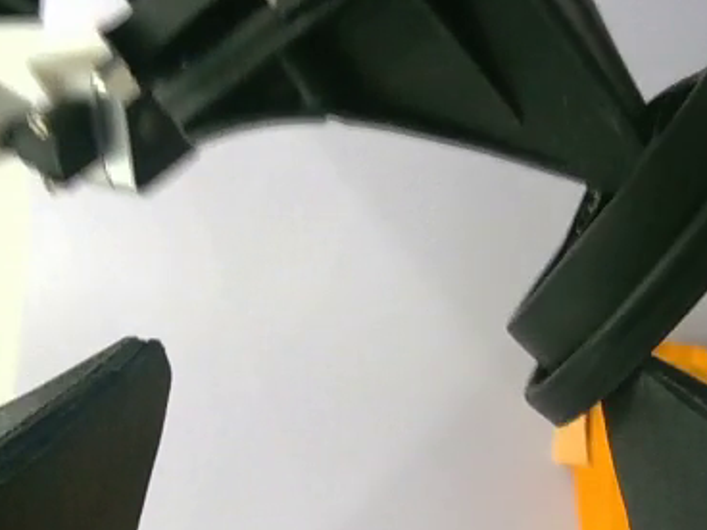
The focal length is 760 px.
Input: Tell me if the spot at [279, 133] is nearer to the camera than 50 centimetres. Write 1 for yes and 0 for no.
Output: 0
Input: What distance is the lid at pixel [677, 244] from the camera at?
Output: 11.8 centimetres.
Input: What's the distance to the spot at [487, 98] from the camera position?
Output: 18.0 centimetres.
